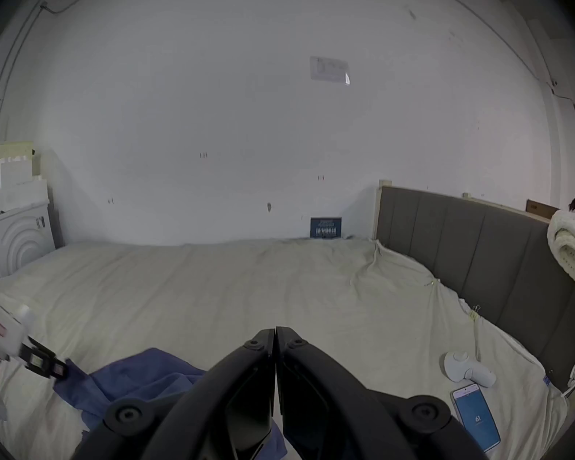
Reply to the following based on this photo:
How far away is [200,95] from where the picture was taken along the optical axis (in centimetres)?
89.0

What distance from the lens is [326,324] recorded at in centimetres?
44.1

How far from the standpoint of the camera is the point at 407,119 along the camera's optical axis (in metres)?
1.03

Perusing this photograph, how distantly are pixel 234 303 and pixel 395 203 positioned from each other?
803 mm

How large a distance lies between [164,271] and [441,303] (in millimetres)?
922

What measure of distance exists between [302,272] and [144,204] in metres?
0.95

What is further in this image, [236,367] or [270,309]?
[270,309]

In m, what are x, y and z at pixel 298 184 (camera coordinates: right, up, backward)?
(0.056, 0.241, -1.068)

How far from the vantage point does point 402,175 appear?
111.6 centimetres

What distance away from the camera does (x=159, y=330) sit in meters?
0.38

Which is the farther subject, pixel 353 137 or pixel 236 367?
pixel 353 137

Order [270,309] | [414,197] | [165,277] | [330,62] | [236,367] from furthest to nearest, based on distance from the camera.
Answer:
[330,62], [414,197], [165,277], [270,309], [236,367]

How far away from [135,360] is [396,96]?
1.61 m

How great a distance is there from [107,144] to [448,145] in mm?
2220

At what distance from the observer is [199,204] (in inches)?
40.64

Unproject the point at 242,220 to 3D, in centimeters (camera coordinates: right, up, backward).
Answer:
(-23.9, 5.1, -107.8)

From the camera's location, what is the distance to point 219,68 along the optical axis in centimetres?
86.1

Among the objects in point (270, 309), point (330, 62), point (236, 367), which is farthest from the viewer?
point (330, 62)

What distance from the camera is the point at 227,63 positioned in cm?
85.9

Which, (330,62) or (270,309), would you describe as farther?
(330,62)

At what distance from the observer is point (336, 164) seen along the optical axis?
1.06 m

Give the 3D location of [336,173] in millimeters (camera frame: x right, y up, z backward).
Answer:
(264, 307, -1075)

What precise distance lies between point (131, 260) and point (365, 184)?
1261 mm
